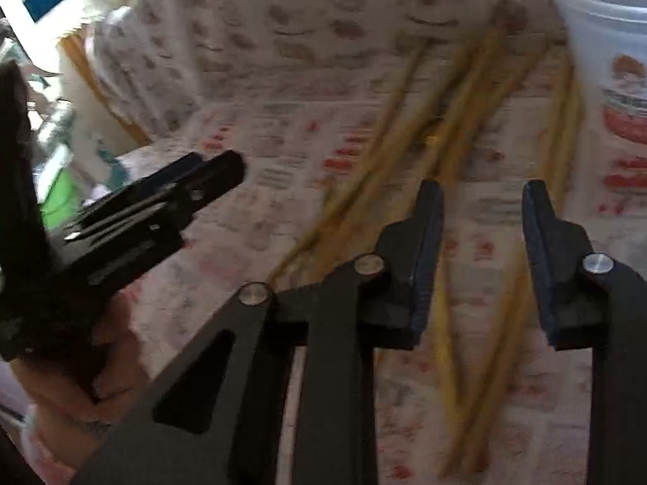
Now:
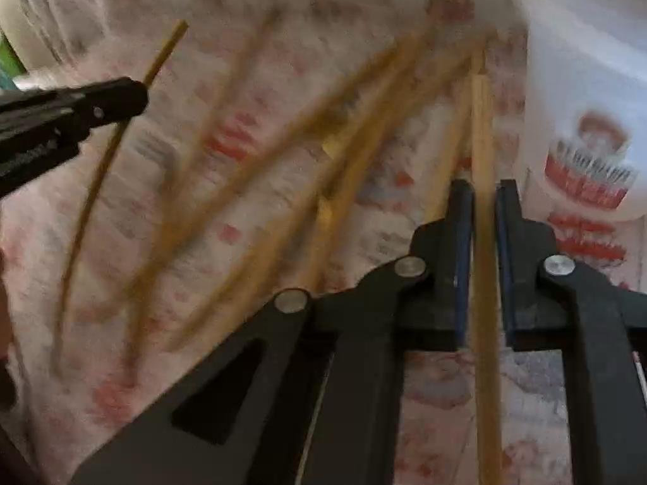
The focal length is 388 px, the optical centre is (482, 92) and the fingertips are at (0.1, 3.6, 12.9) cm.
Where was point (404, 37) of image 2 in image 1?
[475, 51]
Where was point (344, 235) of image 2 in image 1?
[452, 205]
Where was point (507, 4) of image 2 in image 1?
[550, 4]
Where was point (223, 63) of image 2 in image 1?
[326, 103]
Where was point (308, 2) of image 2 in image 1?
[391, 41]
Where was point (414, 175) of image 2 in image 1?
[503, 152]
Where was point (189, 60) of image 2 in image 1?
[294, 108]
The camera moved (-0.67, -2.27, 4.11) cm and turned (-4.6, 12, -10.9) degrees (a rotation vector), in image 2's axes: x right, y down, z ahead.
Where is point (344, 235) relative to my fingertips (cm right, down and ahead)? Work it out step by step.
Match in image 1: (452, 205)
Lens distortion: too large to triangulate
Estimated depth ≈ 14.0 cm
Right of the camera ≈ -5.5 cm
Down from the camera ≈ 5.7 cm
From the fingertips = (right, down, depth) - fingertips = (-5.5, 5.7, 14.0) - (0.1, 3.6, 12.9) = (-5.6, 2.1, 1.1) cm
Is that point where the fingertips would close? no
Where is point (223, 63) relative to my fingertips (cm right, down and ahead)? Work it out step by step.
Match in image 1: (326, 103)
Lens distortion: too large to triangulate
Estimated depth ≈ 21.0 cm
Right of the camera ≈ -16.7 cm
Down from the camera ≈ -1.9 cm
From the fingertips = (right, down, depth) - fingertips = (-16.7, -1.9, 21.0) - (0.1, 3.6, 12.9) = (-16.8, -5.5, 8.1) cm
Is that point where the fingertips would close? no
